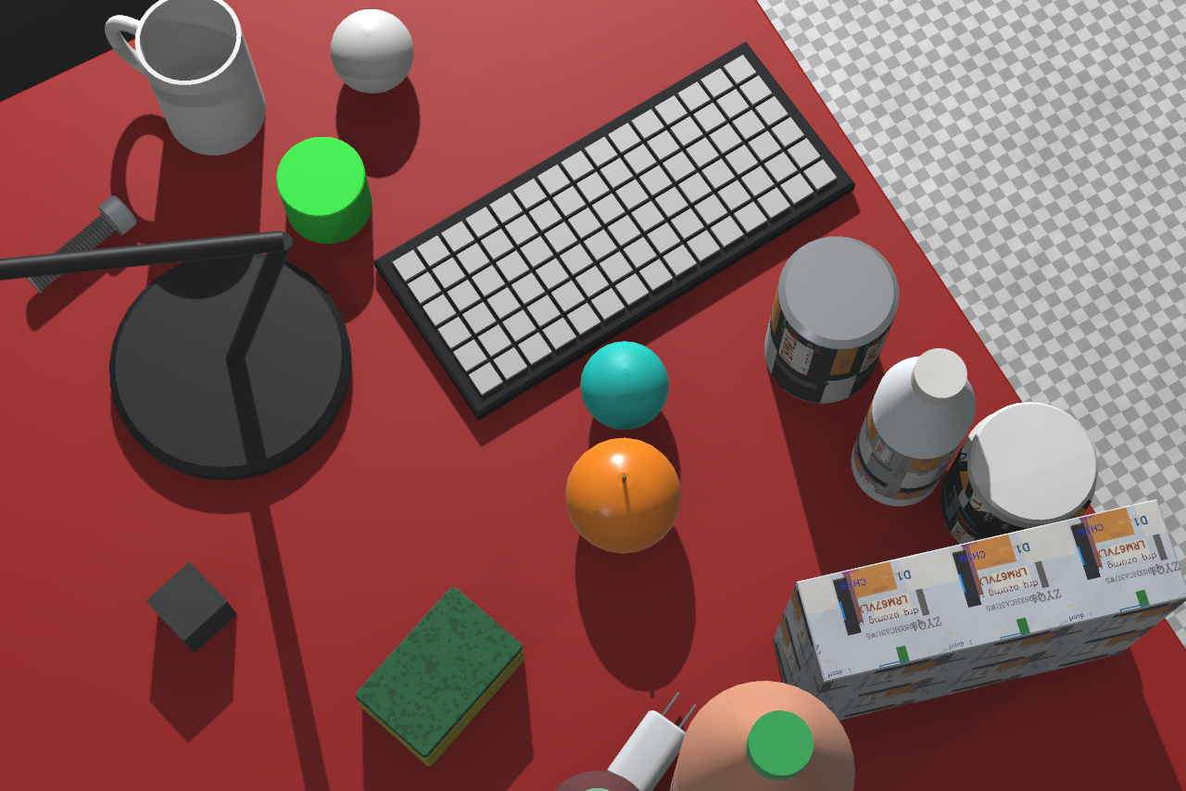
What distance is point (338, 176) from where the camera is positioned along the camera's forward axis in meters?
1.300

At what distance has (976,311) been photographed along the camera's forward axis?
214.7 centimetres

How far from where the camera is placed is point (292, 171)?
51.21 inches

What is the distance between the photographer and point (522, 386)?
1.286 meters

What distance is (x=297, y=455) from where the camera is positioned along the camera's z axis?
1.275 m

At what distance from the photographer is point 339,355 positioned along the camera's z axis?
1287 mm

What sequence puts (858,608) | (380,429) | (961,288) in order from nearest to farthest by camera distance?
(858,608), (380,429), (961,288)

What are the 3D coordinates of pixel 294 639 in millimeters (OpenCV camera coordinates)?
(-188, 154, 1244)

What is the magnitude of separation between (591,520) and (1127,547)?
319mm

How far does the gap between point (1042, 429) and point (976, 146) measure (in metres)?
1.077

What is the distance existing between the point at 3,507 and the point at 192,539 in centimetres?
12.5

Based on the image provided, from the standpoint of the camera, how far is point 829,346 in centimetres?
119.5

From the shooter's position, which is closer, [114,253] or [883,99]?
[114,253]

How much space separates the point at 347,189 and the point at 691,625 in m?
0.361

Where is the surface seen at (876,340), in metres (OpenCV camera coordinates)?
(0.172, -0.033, 1.202)

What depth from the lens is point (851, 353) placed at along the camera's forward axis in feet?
3.953
